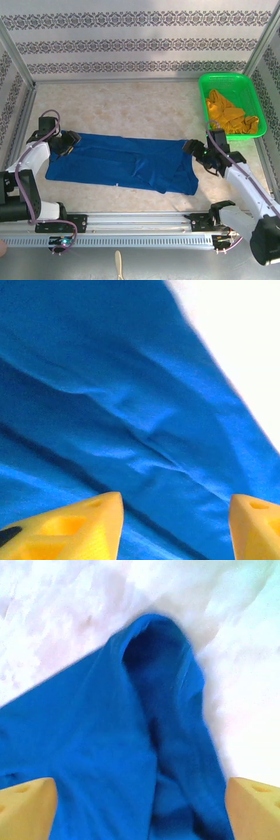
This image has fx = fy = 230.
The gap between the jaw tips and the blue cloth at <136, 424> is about seven centimetres.
